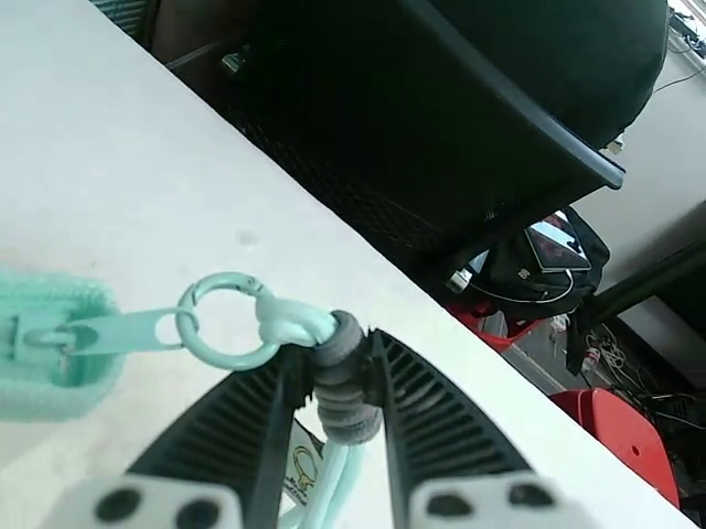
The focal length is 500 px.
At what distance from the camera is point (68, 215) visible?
34.1 centimetres

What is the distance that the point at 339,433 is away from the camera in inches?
5.43

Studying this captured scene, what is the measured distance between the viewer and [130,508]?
0.07 meters

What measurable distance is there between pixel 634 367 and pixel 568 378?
514 millimetres

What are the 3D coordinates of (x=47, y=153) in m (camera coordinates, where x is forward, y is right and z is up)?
(0.357, -0.227, 0.080)

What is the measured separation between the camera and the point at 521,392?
52.8 centimetres

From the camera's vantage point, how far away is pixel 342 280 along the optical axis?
1.518ft

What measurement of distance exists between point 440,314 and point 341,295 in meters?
0.12

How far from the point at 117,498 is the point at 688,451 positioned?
2302 millimetres

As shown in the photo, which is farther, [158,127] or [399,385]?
[158,127]

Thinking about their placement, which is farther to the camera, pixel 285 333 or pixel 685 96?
pixel 685 96

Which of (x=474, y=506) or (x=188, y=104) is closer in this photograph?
(x=474, y=506)

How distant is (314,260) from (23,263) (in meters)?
0.22

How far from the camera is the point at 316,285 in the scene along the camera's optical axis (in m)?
0.44

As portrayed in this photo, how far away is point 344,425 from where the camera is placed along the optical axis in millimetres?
137

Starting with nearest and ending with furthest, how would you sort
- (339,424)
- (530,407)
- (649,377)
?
(339,424)
(530,407)
(649,377)

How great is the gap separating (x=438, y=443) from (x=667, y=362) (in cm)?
243.2

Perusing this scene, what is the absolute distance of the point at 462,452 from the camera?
0.09 m

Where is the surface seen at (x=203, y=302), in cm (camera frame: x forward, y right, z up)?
(36.5, -11.8, -2.8)

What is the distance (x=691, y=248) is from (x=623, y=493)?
1.54m

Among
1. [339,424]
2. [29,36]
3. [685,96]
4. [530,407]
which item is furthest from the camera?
[685,96]

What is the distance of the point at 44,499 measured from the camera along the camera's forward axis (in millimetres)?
249

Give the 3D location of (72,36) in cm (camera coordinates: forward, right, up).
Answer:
(43.3, -25.4, 19.9)
